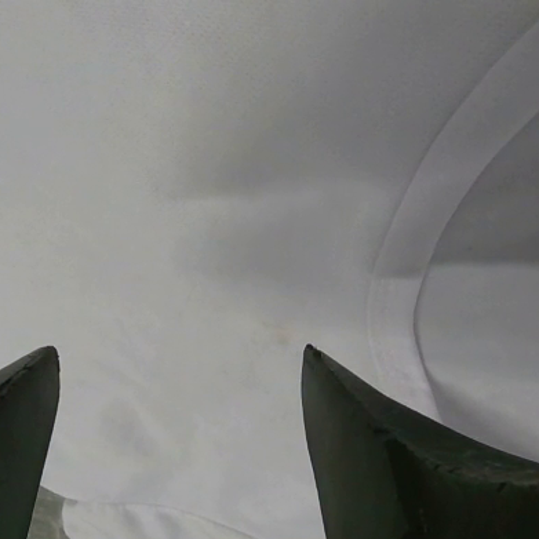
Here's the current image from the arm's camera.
Could you tell me how far to the left or right the white cloth located at (150, 170) is from the fingers? No need to be exact.
1 cm to the left
how far ahead of the gripper tips is the white cloth located at (150, 170) along its axis
1. 6 cm
2. 12 cm
1.
